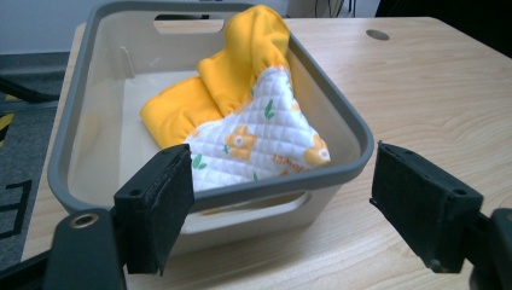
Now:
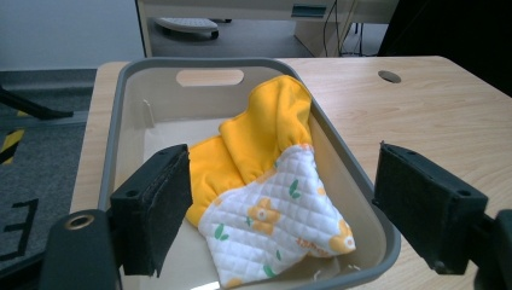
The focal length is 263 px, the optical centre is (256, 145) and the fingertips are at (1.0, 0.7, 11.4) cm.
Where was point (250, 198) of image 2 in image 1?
[228, 128]
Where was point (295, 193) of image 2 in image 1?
[270, 113]
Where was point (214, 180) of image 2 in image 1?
[192, 114]
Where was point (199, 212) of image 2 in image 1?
[177, 143]
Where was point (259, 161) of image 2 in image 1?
[236, 94]
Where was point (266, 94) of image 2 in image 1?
[241, 25]
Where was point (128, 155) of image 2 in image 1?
[105, 102]
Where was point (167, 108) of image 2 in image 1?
[147, 57]
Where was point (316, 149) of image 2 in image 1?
[294, 77]
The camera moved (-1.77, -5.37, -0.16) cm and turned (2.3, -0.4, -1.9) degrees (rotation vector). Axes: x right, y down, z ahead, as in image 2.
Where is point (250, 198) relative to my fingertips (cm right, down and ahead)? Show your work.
In image 1: (228, 128)
Lens distortion: small
Without the rotation = (228, 128) rotated by (-2.3, 0.4, 1.9) degrees = (230, 138)
Parallax in y = 138 - 198 = -60 px
Pixels from centre = 138 - 145 = -7 px
Depth = (focal length * move down - pixels from centre * move ahead) / parallax = (263 * (-5.37) - (-7) * (-0.16)) / (-60) = (-1412.31 - 1.12) / (-60) = -1413.43 / (-60) = 23.6 cm
Right of the camera = (x - centre x) * depth / focal length = (250 - 256) * 23.6 / 263 = -0.5 cm
Down from the camera = (y - centre y) * depth / focal length = (198 - 145) * 23.6 / 263 = 4.8 cm
Offset = (right, down, depth) - fingertips = (-0.5, 4.8, 23.6) - (1.0, 0.7, 11.4) = (-1.5, 4.1, 12.2) cm
Between the fingers? no
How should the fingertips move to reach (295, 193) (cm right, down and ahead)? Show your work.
In image 1: (270, 113)
Lens distortion: small
Without the rotation = (270, 113) rotated by (-2.3, 0.4, 1.9) degrees = (273, 124)
Parallax in y = 124 - 193 = -69 px
Pixels from centre = 124 - 145 = -21 px
Depth = (focal length * move down - pixels from centre * move ahead) / parallax = (263 * (-5.37) - (-21) * (-0.16)) / (-69) = (-1412.31 - 3.36) / (-69) = -1415.67 / (-69) = 20.5 cm
Right of the camera = (x - centre x) * depth / focal length = (295 - 256) * 20.5 / 263 = 3.0 cm
Down from the camera = (y - centre y) * depth / focal length = (193 - 145) * 20.5 / 263 = 3.7 cm
Offset = (right, down, depth) - fingertips = (3.0, 3.7, 20.5) - (1.0, 0.7, 11.4) = (2.0, 3.0, 9.1) cm
Between the fingers? no
